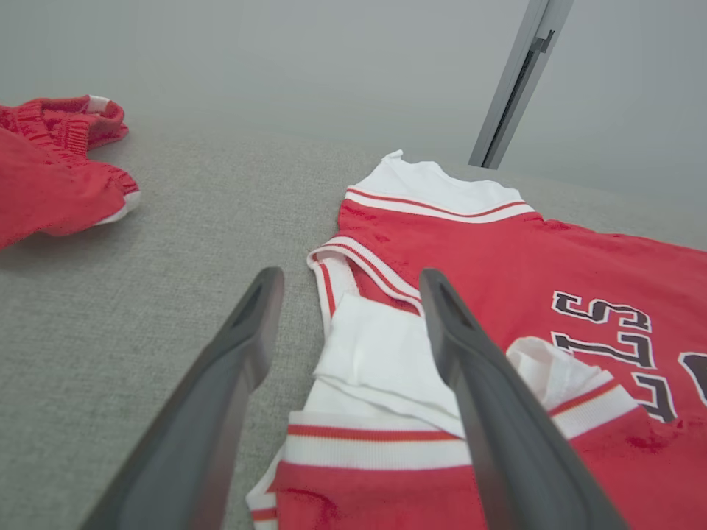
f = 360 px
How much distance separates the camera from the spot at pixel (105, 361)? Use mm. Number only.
170
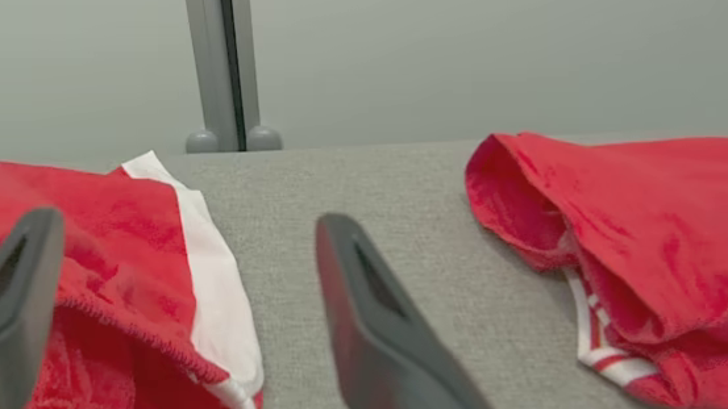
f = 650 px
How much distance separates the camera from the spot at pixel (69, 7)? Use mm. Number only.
632
